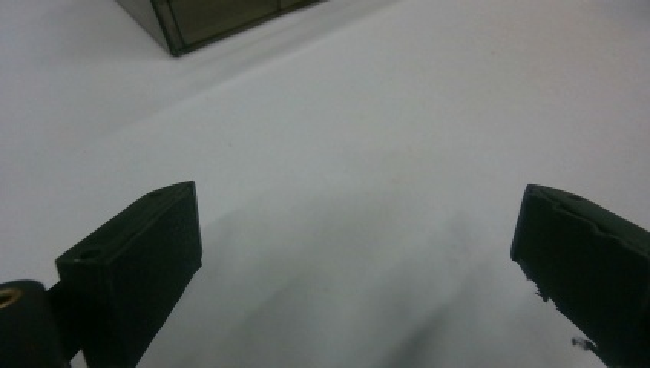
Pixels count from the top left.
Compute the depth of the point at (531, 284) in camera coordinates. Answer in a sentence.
Seen from the camera, the point at (531, 284) lies at a depth of 12.7 cm.
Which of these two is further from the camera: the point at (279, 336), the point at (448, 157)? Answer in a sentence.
Measured from the camera, the farther of the point at (279, 336) and the point at (448, 157) is the point at (448, 157).
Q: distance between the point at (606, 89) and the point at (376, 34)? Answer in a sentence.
The point at (606, 89) and the point at (376, 34) are 14.2 cm apart.
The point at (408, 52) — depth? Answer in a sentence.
The photo places the point at (408, 52) at a depth of 21.4 cm.
